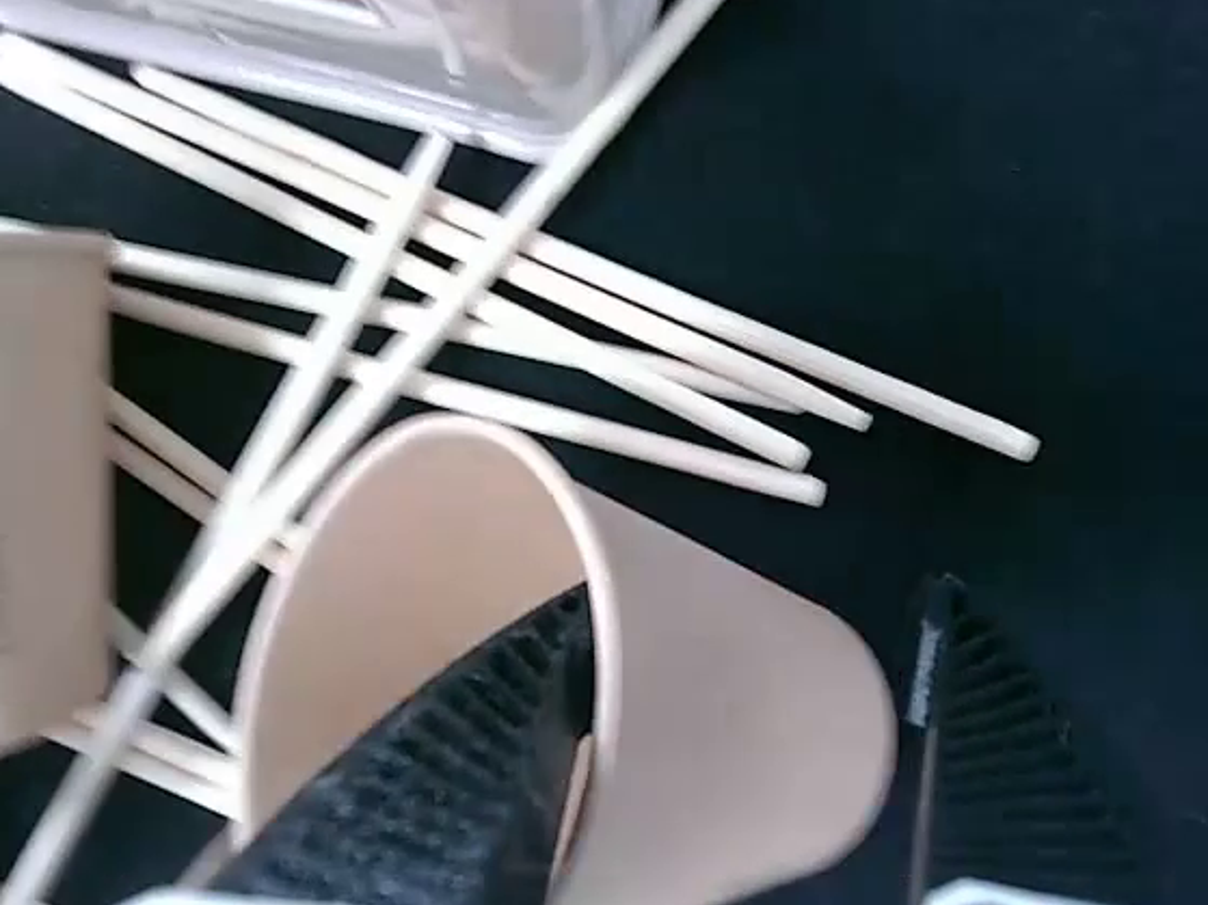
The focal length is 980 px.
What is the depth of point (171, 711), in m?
0.21
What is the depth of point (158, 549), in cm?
21.2
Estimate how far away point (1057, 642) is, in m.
0.20
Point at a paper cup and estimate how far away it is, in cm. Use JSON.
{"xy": [55, 474], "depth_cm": 19.3}
